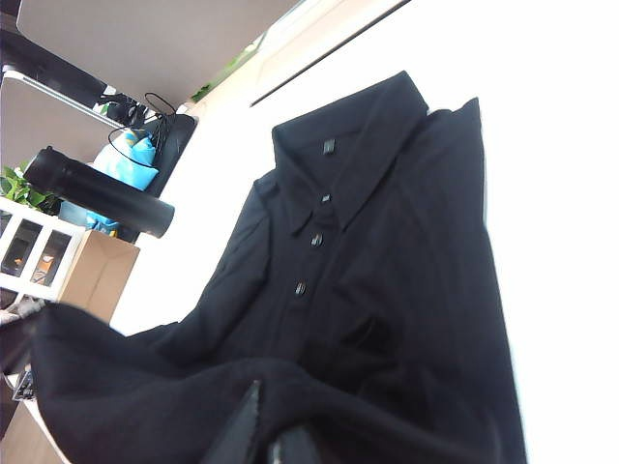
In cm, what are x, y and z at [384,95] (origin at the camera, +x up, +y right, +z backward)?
(11.3, 5.8, -36.6)

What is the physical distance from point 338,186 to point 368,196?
45mm

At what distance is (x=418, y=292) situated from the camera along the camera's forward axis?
278 millimetres

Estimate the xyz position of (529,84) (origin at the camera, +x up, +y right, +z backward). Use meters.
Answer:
(0.095, 0.139, -0.286)

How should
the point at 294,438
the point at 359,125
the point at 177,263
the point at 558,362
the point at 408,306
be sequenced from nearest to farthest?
the point at 294,438 < the point at 558,362 < the point at 408,306 < the point at 359,125 < the point at 177,263

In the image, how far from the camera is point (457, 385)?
0.767 feet

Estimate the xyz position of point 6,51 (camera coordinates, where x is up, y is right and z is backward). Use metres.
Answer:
(0.490, -0.845, -1.199)

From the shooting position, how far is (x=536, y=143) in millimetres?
265

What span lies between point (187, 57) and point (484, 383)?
794 millimetres

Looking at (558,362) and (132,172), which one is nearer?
(558,362)

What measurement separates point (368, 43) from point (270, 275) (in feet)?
0.878

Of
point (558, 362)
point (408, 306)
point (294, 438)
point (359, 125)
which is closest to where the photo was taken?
point (294, 438)

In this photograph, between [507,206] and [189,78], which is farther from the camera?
[189,78]

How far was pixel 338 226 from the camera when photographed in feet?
1.225

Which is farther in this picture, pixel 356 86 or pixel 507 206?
pixel 356 86

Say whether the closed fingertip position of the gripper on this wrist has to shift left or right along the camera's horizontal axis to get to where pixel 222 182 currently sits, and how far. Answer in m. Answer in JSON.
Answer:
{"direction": "left", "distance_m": 0.127}

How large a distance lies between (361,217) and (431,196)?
0.227 ft

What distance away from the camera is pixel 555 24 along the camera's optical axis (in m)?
0.290

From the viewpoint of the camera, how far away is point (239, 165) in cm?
62.2

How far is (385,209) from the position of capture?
33.5 cm

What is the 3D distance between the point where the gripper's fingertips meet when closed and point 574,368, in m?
0.169

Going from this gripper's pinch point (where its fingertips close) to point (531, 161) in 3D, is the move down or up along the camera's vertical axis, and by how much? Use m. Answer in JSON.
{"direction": "up", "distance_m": 0.078}

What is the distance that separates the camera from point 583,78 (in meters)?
0.258

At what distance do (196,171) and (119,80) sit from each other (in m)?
0.361

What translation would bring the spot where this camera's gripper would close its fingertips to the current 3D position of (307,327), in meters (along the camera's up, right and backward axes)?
(-0.040, 0.003, -0.253)

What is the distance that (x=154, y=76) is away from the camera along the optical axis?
0.911 metres

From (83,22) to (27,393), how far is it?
0.770 meters
